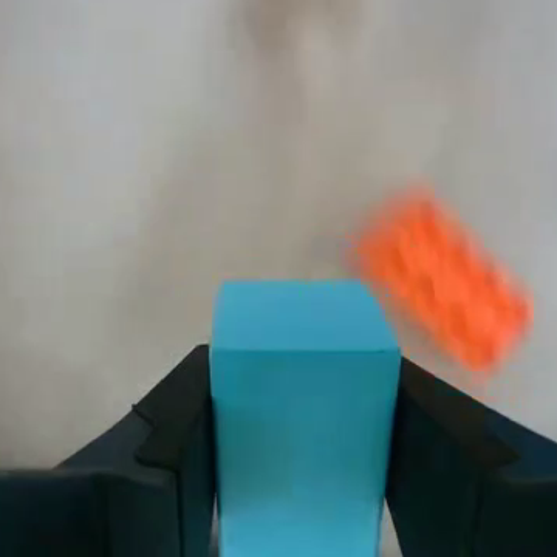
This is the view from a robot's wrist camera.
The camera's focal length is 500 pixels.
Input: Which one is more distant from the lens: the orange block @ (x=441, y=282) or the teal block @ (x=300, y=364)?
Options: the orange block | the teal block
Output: the orange block
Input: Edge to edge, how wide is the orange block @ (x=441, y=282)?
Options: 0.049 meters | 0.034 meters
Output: 0.034 meters
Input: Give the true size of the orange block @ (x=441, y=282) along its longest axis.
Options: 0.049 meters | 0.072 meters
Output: 0.072 meters
